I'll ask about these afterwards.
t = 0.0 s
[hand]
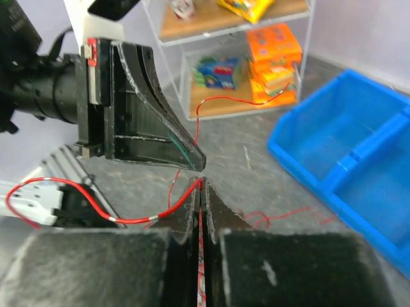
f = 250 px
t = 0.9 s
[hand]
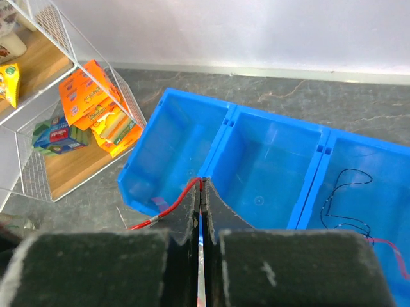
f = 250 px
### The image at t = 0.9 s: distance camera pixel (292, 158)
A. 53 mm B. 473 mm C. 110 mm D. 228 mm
B.

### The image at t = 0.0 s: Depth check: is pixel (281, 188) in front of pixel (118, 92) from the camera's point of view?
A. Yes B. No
B.

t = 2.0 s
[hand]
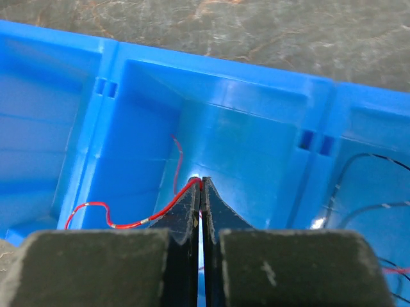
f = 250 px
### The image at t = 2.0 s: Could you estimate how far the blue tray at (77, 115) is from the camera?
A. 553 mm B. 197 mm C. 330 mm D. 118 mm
C.

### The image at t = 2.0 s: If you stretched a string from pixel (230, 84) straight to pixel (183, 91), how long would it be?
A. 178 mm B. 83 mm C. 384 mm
B.

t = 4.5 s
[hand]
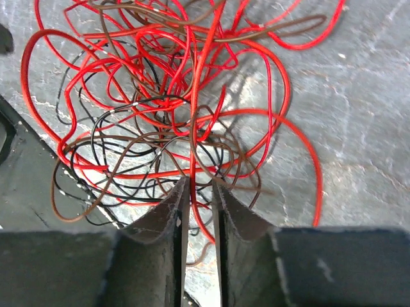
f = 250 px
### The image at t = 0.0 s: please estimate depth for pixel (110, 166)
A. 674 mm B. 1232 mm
A.

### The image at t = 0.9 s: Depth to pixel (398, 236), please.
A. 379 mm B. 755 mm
A.

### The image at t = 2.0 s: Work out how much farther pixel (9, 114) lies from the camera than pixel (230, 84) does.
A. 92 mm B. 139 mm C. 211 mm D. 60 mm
A.

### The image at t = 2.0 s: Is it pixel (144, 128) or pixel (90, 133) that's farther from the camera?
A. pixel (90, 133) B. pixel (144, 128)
B.

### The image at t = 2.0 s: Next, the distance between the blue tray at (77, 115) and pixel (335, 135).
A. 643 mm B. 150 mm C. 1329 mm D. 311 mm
D.

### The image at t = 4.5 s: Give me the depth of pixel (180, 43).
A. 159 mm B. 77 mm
A.

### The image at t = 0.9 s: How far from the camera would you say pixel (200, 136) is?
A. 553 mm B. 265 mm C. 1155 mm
A.

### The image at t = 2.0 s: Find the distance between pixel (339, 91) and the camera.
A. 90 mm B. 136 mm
B.

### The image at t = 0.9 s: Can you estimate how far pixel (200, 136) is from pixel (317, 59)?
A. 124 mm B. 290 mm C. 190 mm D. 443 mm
B.

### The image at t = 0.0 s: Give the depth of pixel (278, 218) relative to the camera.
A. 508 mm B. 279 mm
A.

